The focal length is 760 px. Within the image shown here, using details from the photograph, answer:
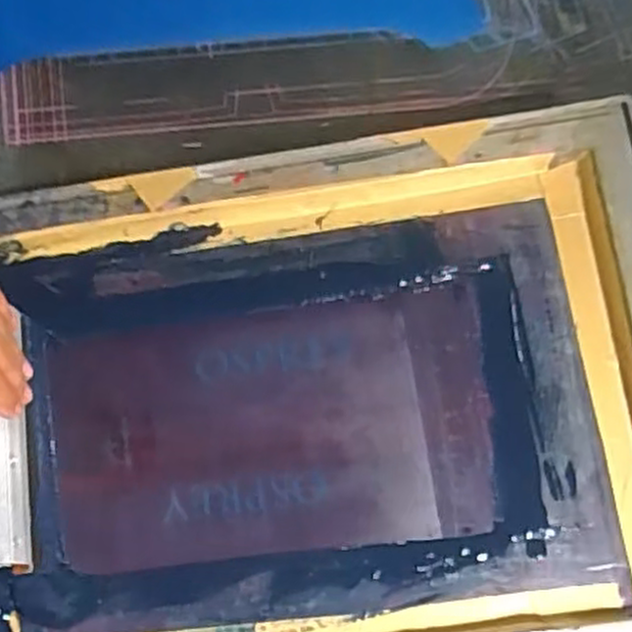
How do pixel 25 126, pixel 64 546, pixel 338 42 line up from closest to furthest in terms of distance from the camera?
pixel 64 546, pixel 25 126, pixel 338 42

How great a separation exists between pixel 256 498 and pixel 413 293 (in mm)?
205

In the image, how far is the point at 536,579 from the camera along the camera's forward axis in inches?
21.76

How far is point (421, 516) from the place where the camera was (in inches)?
22.18

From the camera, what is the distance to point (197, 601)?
536 mm

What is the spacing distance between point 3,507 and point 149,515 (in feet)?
0.400

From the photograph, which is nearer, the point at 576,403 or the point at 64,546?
the point at 64,546

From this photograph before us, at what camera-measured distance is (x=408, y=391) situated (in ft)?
1.941

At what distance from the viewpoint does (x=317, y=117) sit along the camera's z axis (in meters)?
0.711

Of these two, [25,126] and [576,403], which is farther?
[25,126]

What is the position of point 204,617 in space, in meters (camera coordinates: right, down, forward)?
(-0.084, 0.227, 0.535)

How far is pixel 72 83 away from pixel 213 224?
0.616ft

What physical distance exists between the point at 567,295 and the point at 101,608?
437 millimetres

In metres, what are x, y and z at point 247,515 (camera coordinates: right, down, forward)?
(-0.053, 0.154, 0.559)

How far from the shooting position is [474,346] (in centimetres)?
60.7

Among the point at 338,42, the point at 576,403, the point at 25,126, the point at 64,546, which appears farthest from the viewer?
the point at 338,42

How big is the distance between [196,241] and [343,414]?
0.613 feet

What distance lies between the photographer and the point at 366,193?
628 millimetres

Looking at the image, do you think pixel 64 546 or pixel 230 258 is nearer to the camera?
pixel 64 546

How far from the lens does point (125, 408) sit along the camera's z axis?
58.1 centimetres

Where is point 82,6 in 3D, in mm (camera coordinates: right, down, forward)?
(-213, -272, 712)

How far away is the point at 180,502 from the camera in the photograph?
560 millimetres

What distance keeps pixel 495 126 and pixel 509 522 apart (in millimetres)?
308
